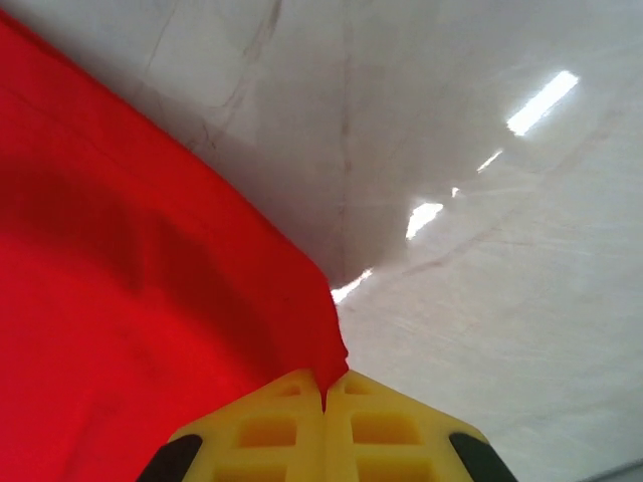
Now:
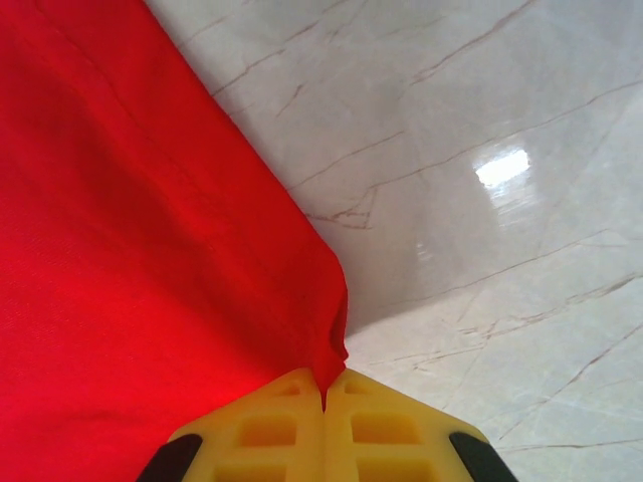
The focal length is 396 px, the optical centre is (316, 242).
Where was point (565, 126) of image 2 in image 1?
out of view
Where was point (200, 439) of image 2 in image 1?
on the gripper
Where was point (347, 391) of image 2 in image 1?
on the gripper
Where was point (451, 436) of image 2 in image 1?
on the gripper
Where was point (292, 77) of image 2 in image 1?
out of view
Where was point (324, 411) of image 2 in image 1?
on the gripper
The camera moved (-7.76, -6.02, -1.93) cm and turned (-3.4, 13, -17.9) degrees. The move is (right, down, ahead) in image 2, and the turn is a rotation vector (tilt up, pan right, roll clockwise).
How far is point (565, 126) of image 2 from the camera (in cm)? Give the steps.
In image 1: out of view, so can't triangulate
Depth ≈ 7.0 cm
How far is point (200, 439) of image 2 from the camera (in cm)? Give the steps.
In image 1: it moves with the camera, so can't triangulate
Depth ≈ 6.2 cm
